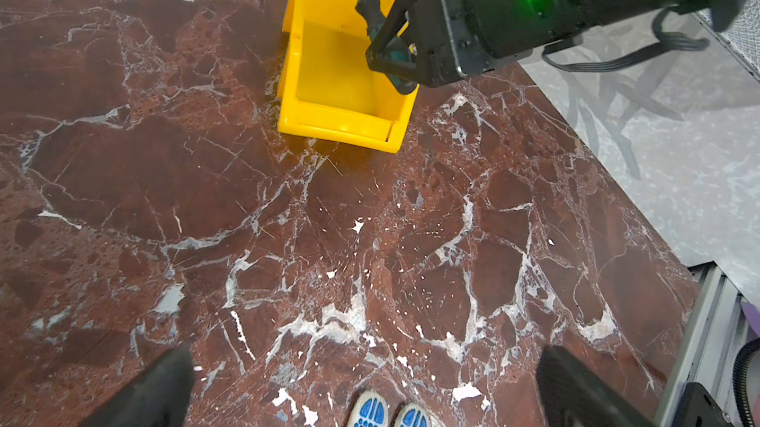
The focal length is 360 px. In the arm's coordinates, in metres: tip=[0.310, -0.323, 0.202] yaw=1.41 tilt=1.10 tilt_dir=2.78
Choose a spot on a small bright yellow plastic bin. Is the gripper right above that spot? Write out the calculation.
Small bright yellow plastic bin: at (357, 118)
Spot straight below the gripper: (260, 397)
Error right in the image ≈ 0.047 m
Error up in the image ≈ 0.204 m
Image right, in the arm's axes = (cos(yaw), sin(yaw)) = (cos(1.41), sin(1.41)) = (0.160, 0.987)
Image up, in the arm's axes = (-sin(yaw), cos(yaw)) = (-0.987, 0.160)
Move = error right * image right + error up * image up = 0.047 * (0.160, 0.987) + 0.204 * (-0.987, 0.160) = (-0.194, 0.079) m
Goal = tip + move = (0.310, -0.323) + (-0.194, 0.079) = (0.116, -0.244) m
Length of the move = sqrt((-0.194)^2 + 0.079^2) = 0.209 m
Lined up (within 0.02 m)? 0.209 >= 0.02, so no
